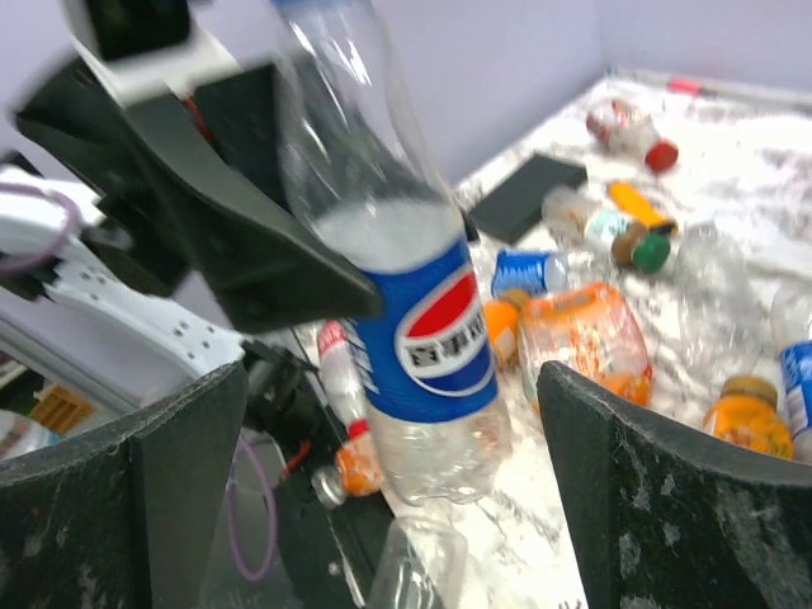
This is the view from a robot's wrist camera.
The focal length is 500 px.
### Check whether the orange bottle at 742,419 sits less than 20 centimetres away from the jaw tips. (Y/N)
N

